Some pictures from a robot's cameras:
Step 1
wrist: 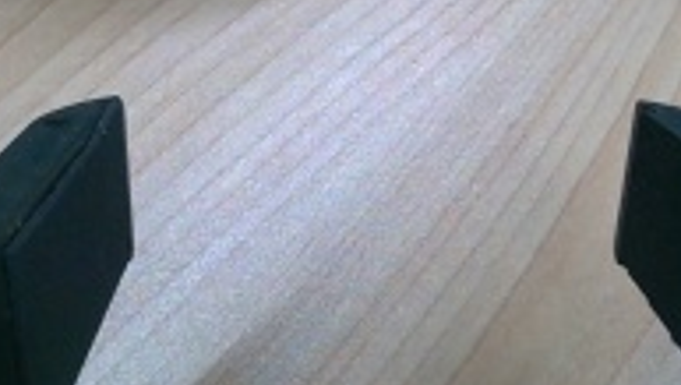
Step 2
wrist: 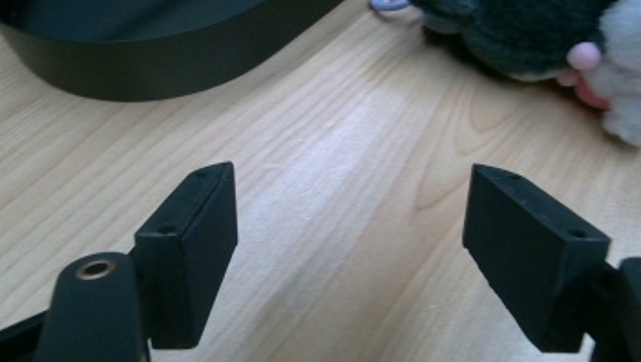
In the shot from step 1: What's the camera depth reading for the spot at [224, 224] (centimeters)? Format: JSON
{"value_cm": 13.7}
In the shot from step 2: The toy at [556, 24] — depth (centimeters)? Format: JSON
{"value_cm": 14.3}
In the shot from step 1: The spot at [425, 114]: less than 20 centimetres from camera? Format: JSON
{"value": true}
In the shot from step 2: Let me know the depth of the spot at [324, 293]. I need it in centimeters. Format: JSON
{"value_cm": 12.4}
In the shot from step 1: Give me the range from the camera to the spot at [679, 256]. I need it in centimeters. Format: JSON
{"value_cm": 8.7}
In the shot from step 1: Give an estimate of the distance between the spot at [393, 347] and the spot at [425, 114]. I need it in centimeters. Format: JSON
{"value_cm": 4.6}
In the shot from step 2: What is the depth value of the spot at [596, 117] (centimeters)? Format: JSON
{"value_cm": 16.4}
